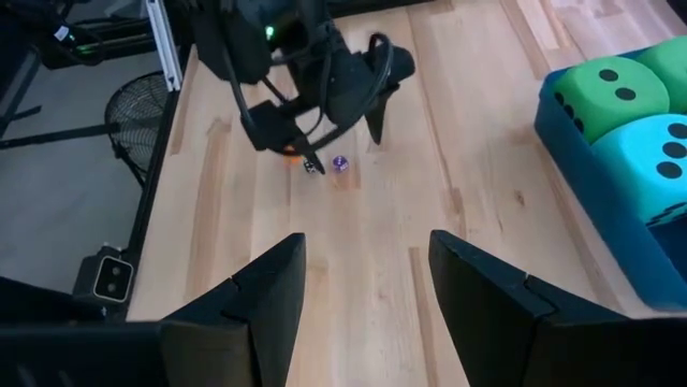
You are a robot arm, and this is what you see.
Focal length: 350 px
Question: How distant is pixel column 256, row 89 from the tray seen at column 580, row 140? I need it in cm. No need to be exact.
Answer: about 42 cm

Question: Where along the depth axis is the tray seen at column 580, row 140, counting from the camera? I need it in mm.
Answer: about 336 mm

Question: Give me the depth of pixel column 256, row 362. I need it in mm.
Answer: about 63 mm

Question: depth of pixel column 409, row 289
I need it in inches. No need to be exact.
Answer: about 14 in

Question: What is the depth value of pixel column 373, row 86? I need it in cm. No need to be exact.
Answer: about 31 cm

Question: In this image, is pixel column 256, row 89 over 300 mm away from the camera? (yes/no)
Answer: yes

